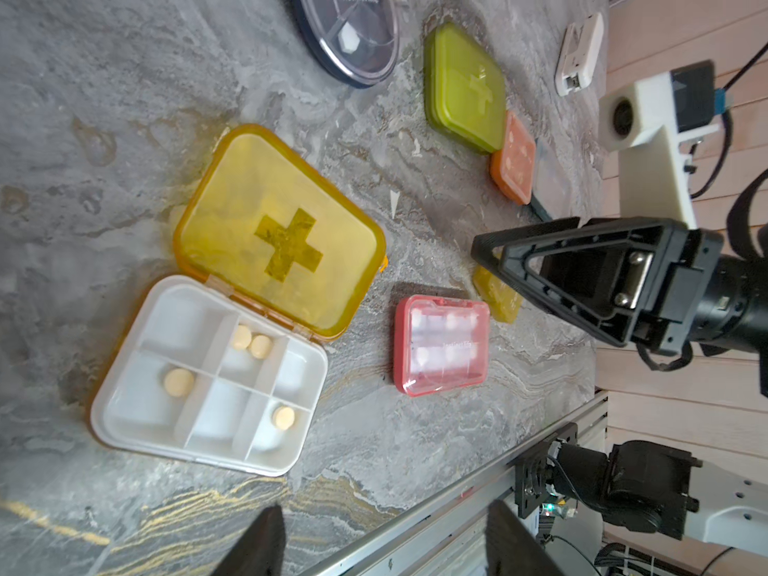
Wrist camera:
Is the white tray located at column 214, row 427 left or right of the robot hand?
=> left
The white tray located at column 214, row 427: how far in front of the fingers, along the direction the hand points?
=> 52 mm
